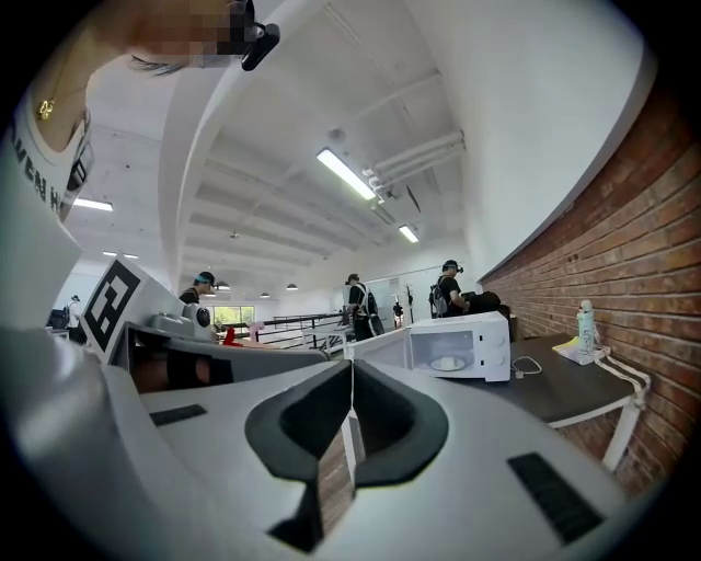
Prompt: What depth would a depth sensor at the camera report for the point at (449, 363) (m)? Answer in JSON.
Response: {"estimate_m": 0.64}

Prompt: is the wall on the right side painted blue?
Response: No, it's bare reddish-brown brick.

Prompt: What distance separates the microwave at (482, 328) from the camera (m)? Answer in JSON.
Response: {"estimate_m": 0.55}

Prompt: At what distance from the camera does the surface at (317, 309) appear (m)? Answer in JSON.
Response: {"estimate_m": 5.06}

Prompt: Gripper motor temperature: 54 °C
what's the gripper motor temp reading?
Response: The gripper motor is reading 54 °C.

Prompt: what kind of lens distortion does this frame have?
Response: Strong fisheye, with dark corners.

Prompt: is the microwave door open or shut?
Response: The microwave door is open.

